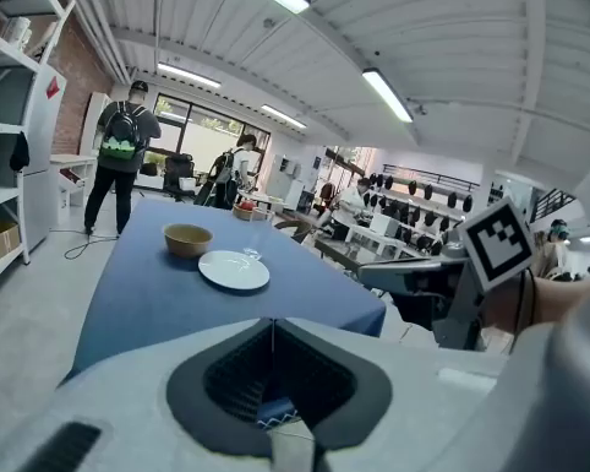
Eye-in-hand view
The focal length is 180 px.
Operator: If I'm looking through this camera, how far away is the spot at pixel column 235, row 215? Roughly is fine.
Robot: 0.9 metres
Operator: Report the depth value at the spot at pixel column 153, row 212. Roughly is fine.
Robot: 0.5 metres
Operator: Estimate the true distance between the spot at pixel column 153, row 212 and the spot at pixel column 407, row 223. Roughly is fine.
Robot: 3.7 metres
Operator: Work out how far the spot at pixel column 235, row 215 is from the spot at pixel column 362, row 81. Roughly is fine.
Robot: 3.1 metres
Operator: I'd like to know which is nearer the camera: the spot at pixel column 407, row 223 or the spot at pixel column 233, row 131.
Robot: the spot at pixel column 407, row 223
